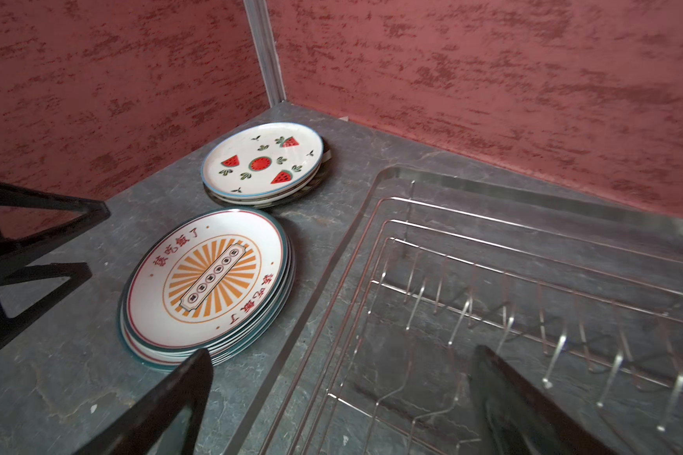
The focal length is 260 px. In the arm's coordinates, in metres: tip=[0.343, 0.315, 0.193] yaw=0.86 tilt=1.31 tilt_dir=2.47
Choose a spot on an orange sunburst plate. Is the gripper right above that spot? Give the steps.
Orange sunburst plate: at (209, 278)
Where the gripper would land: (359, 454)
Error right in the image ≈ -0.169 m
Error up in the image ≈ 0.152 m
Image right, in the arm's axes = (cos(yaw), sin(yaw)) = (cos(0.86), sin(0.86)) = (0.652, 0.758)
Image up, in the arm's axes = (-sin(yaw), cos(yaw)) = (-0.758, 0.652)
Move = error right × image right + error up × image up = -0.169 × (0.652, 0.758) + 0.152 × (-0.758, 0.652) = (-0.225, -0.029) m
New position = tip + move = (0.343, 0.315) + (-0.225, -0.029) = (0.118, 0.286) m
Distance to move = √((-0.225)² + (-0.029)²) = 0.227 m
Lined up (within 0.02 m)? 0.227 ≥ 0.02, so no
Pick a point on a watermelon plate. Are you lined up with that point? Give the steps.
Watermelon plate: at (262, 162)
Where the gripper would land: (359, 454)
Error right in the image ≈ -0.139 m
Error up in the image ≈ 0.359 m
Image right, in the arm's axes = (cos(yaw), sin(yaw)) = (cos(0.86), sin(0.86)) = (0.652, 0.758)
Image up, in the arm's axes = (-sin(yaw), cos(yaw)) = (-0.758, 0.652)
Move = error right × image right + error up × image up = -0.139 × (0.652, 0.758) + 0.359 × (-0.758, 0.652) = (-0.363, 0.129) m
New position = tip + move = (0.343, 0.315) + (-0.363, 0.129) = (-0.020, 0.444) m
Distance to move = √((-0.363)² + 0.129²) = 0.385 m
Lined up (within 0.02 m)? 0.385 ≥ 0.02, so no
